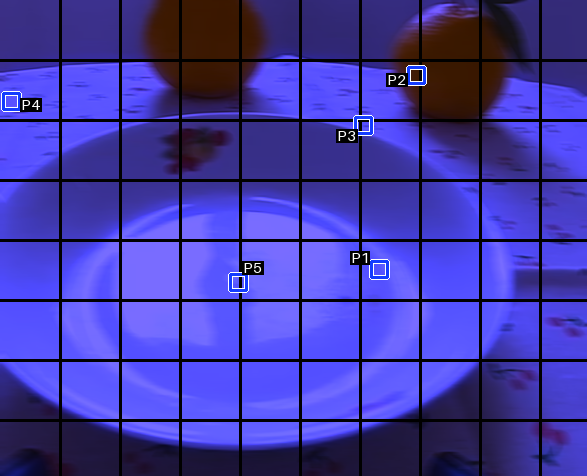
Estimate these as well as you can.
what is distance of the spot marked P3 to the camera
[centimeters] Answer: around 36.0 cm
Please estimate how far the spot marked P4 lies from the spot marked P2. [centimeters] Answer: around 28.1 cm
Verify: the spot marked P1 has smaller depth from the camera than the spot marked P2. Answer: yes
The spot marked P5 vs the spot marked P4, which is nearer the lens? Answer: the spot marked P5
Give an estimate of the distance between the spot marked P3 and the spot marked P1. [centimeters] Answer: around 16.1 cm
